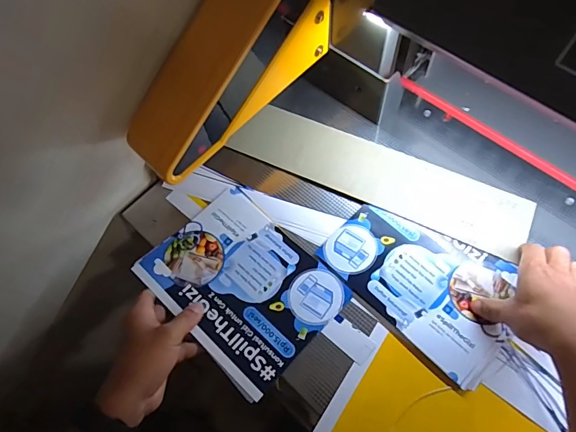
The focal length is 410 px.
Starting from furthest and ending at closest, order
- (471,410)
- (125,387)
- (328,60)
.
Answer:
(328,60)
(471,410)
(125,387)

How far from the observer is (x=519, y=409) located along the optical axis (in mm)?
417

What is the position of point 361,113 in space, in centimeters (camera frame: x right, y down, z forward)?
(10.9, -15.2, 60.9)

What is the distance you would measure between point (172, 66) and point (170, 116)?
58 mm

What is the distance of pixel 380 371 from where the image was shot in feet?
1.451

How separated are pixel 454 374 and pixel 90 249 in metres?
0.475

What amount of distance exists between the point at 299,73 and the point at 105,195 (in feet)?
0.956

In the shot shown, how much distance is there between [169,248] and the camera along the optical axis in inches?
19.96

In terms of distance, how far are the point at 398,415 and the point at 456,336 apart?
10.5 centimetres

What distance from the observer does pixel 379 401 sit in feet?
1.416

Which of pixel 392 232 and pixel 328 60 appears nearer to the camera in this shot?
pixel 392 232

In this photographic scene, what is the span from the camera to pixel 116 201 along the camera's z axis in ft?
1.764

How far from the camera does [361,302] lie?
47.3 centimetres

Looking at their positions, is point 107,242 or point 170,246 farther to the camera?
point 107,242

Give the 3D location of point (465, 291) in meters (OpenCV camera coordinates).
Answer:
(0.203, 0.086, 0.468)

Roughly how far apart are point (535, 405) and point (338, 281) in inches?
9.22

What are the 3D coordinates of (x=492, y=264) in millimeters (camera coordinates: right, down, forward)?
(240, 57, 481)

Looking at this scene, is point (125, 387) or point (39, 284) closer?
point (125, 387)

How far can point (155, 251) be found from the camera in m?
0.503

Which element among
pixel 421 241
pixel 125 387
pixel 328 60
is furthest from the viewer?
pixel 328 60

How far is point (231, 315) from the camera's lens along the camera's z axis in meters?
0.474

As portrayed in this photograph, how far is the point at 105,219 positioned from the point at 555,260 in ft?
1.744

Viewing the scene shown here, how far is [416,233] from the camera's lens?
500 millimetres
